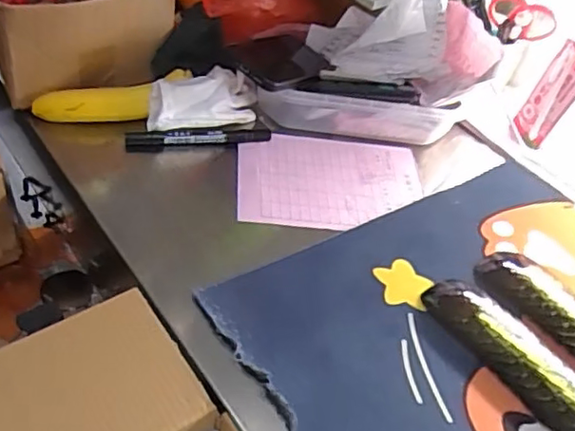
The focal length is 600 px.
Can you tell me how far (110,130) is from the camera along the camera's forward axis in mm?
699

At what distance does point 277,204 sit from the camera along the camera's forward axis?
65.0 cm

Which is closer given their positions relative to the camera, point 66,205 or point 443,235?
point 443,235

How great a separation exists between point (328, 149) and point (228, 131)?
0.120 metres

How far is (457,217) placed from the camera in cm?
67.4

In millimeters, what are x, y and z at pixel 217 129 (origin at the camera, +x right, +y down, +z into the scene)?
(-83, -100, 697)

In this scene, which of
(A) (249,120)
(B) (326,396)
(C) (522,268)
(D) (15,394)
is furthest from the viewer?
(A) (249,120)

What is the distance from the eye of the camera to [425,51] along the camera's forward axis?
737 mm

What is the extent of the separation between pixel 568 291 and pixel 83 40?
0.563m

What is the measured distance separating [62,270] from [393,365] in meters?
0.410

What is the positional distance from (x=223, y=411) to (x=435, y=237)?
28.9cm

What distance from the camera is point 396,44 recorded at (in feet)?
2.398

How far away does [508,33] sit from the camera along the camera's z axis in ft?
2.443

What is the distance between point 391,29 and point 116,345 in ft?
1.540

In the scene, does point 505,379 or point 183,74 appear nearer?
point 505,379

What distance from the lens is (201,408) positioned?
480 millimetres

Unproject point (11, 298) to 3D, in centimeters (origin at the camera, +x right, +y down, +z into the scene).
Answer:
(-32.5, 9.9, 67.7)

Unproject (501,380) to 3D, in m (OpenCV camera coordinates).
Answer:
(0.173, 0.136, 0.534)

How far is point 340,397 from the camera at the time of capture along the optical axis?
1.661 feet

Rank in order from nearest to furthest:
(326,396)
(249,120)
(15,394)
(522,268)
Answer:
(15,394) → (326,396) → (522,268) → (249,120)

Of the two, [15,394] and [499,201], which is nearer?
[15,394]

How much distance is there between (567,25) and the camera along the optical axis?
74.5 cm

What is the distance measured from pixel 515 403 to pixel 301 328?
0.178 metres
